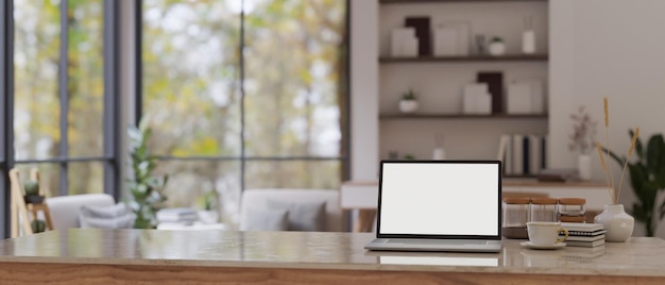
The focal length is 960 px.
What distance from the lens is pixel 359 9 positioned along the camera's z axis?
780 cm

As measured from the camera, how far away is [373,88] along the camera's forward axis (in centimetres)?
778

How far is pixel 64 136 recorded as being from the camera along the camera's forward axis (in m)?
7.73

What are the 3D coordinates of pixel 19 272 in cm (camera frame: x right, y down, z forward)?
(-98, 41, 302)

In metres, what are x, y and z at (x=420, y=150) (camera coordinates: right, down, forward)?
(0.72, 0.07, 7.92)

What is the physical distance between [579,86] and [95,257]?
5405 mm

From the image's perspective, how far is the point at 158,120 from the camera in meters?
8.50

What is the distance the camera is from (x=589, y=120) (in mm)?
7539

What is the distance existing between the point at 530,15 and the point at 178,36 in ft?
9.91

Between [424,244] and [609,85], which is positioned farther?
[609,85]

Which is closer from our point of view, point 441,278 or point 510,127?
point 441,278

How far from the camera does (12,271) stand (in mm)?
3020

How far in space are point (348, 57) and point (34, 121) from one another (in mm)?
2589

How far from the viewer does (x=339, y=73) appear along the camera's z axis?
816cm

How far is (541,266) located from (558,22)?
201 inches

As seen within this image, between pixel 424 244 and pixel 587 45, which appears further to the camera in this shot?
pixel 587 45

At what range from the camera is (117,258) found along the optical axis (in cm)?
296

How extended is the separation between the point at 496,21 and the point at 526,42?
36 centimetres

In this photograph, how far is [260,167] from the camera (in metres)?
8.34

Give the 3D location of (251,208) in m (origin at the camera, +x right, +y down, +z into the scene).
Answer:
(-0.63, 0.52, 7.49)

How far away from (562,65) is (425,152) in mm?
1295
